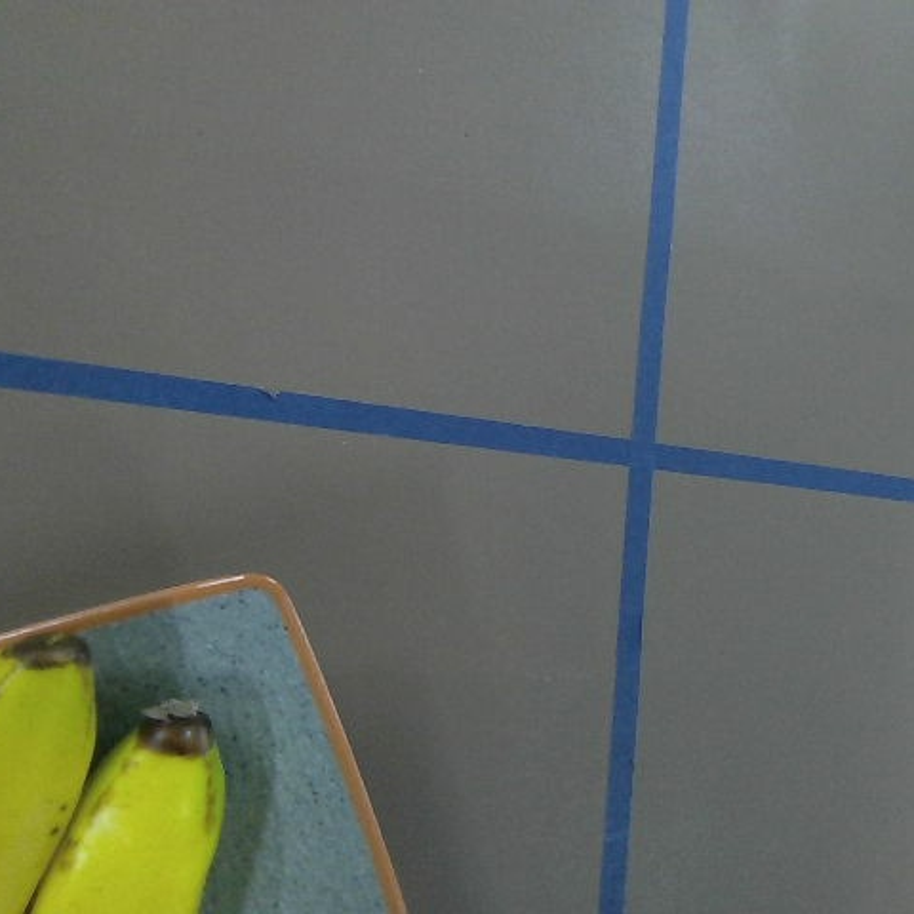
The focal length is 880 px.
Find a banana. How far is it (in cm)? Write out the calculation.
Pixel: (134, 855)
Opposite edges: (83, 799), (218, 838)
Apparent size = √((218 - 83)² + (838 - 799)²) = 141 px
Real size ≈ 3.1 cm
Distance from the camera = focal length × real size / apparent size = 880 × 3.1 / 141 = 19.3 cm
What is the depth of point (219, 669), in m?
0.218
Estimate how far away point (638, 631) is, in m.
0.326
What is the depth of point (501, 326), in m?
0.313
